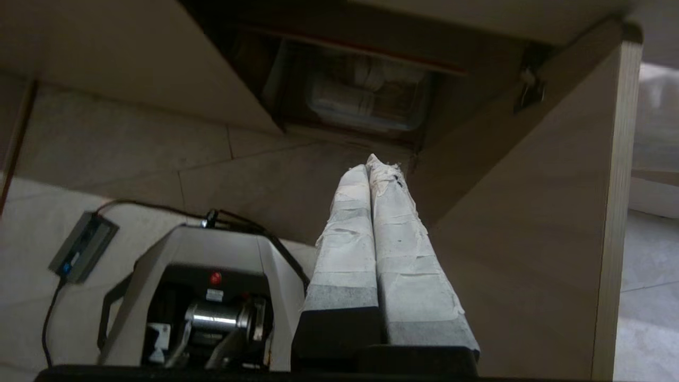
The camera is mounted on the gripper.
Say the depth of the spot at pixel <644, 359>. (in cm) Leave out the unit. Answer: 109.3
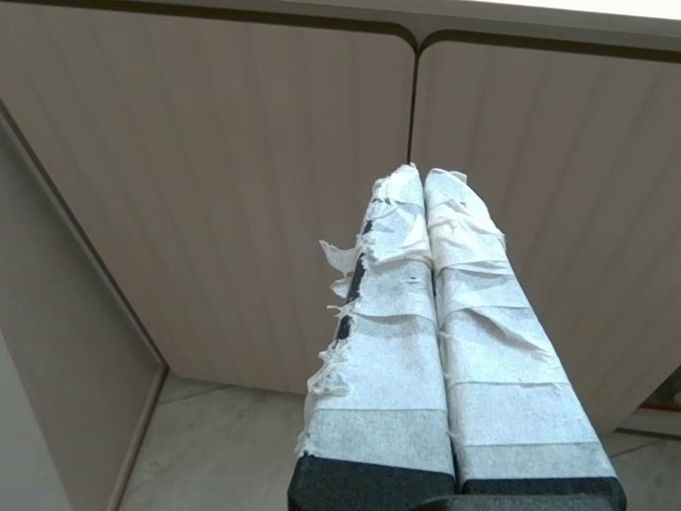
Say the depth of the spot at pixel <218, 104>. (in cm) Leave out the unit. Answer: 59.7
